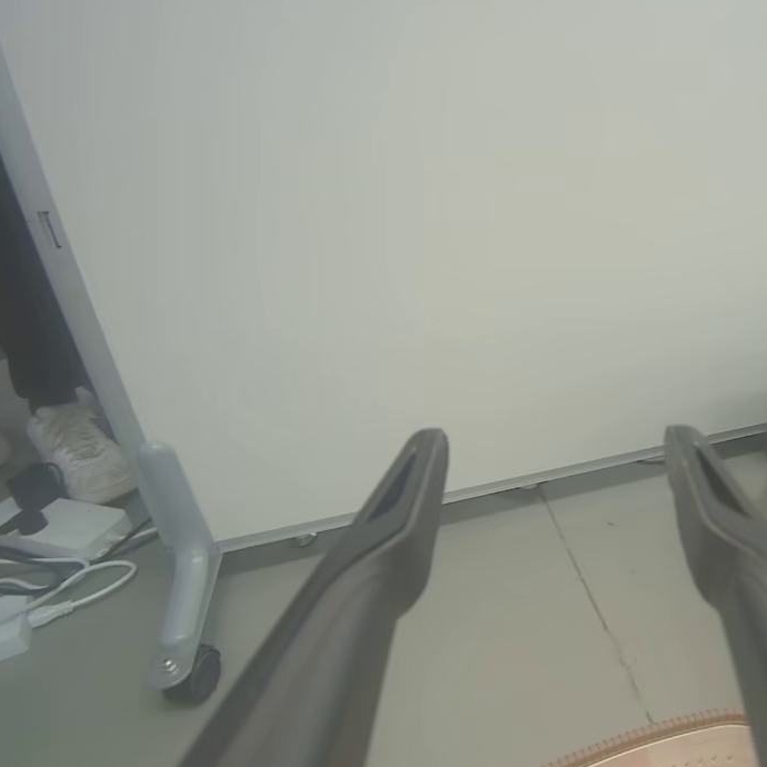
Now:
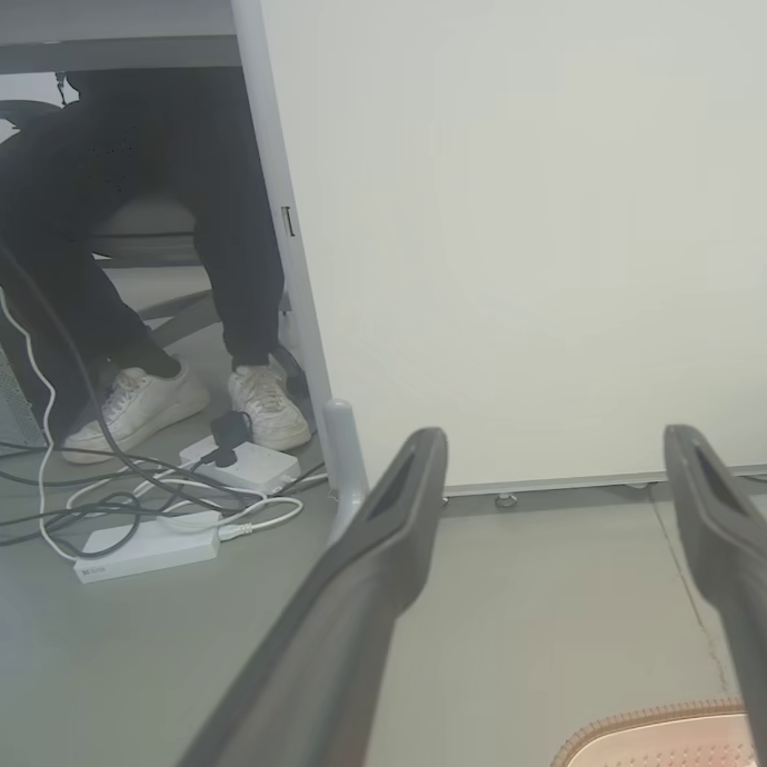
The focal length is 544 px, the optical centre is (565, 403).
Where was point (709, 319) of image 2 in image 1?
[580, 306]
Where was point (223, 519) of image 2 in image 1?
[33, 601]
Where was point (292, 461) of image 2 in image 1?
[119, 515]
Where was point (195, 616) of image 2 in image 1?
[5, 730]
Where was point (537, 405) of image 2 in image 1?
[403, 418]
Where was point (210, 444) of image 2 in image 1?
[11, 507]
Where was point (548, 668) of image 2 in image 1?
[448, 712]
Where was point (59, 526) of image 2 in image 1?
out of view
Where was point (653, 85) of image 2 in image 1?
[489, 48]
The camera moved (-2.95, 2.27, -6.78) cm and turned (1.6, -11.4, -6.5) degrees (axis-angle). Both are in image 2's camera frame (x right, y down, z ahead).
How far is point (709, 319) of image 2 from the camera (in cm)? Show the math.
Match in image 1: (580, 306)
Lens distortion: small
Corrected for the turn = (580, 306) rotated by (-1.6, 11.4, 6.5) degrees = (700, 328)
Shift in x = 700 − 709 = -9 px, too small to triangulate
Depth by eye ≈ 81.1 cm
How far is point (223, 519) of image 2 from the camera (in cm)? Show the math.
Match in image 1: (33, 601)
Lens distortion: too large to triangulate
Depth by eye ≈ 92.6 cm
